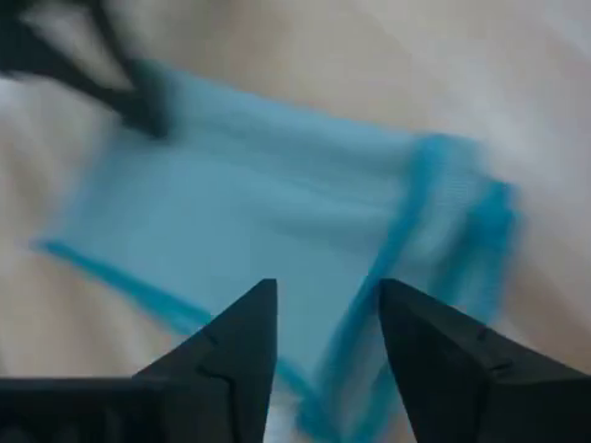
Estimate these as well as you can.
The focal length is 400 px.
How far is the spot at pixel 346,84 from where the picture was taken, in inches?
I'd say 7 inches.
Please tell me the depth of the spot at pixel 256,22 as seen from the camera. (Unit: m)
It's 0.21 metres away.
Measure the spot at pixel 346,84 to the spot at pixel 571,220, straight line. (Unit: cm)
My estimate is 11 centimetres.
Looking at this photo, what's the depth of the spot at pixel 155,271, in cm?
That's 20 centimetres.
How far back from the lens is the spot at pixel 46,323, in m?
It's roughly 0.22 metres from the lens.
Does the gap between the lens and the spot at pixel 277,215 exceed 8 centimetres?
Yes.
